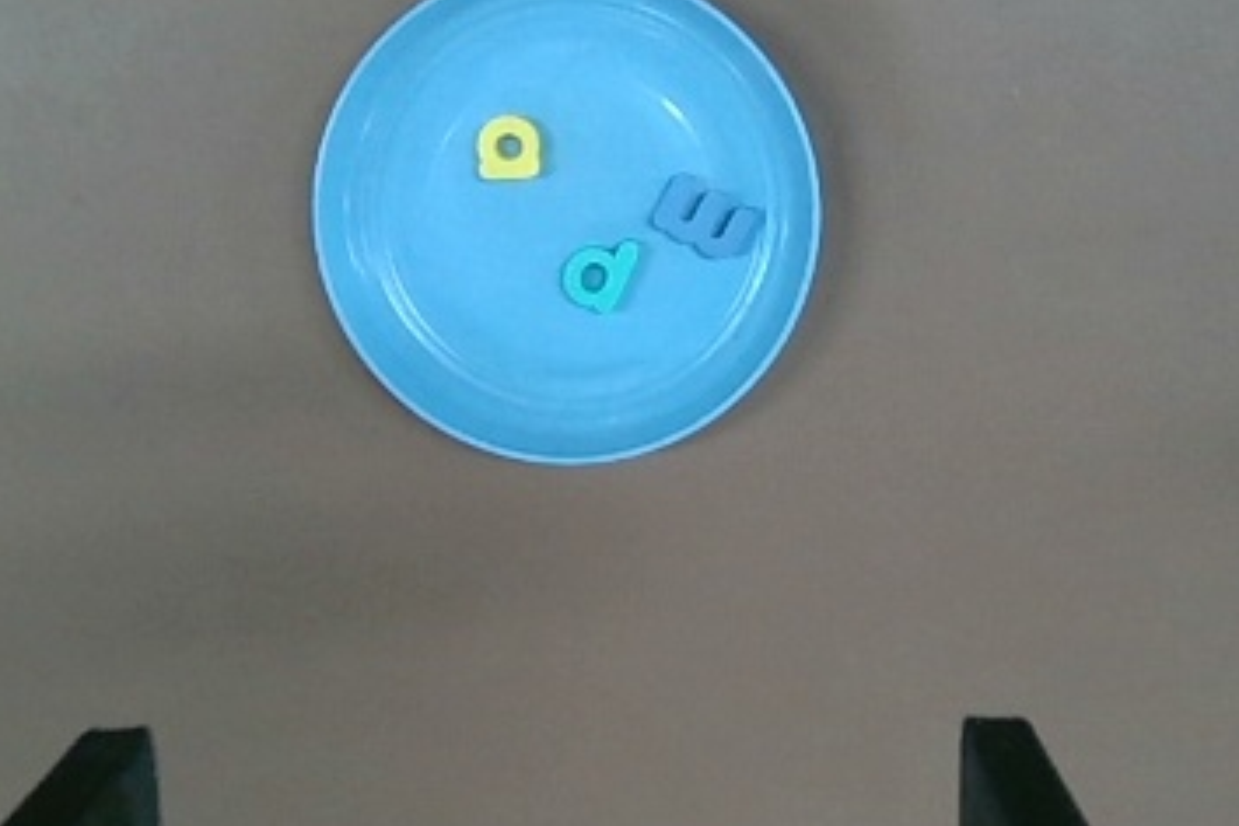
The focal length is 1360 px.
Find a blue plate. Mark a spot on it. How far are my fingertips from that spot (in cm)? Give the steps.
Where the fingertips would meet: at (566, 748), depth ≈ 16.4 cm
Blue plate: at (467, 281), depth ≈ 55.2 cm
Ahead = object depth - fingertip depth = 55.2 - 16.4 = 38.8 cm
Right of the fingertips ≈ -6.4 cm
Down from the fingertips ≈ -4.4 cm
Straight-line distance = √(ahead² + right² + down²) = √(38.8² + (-6.4)² + (-4.4)²) = 39.6 cm
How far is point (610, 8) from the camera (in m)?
0.535
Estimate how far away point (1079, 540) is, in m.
0.559
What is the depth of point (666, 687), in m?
0.572
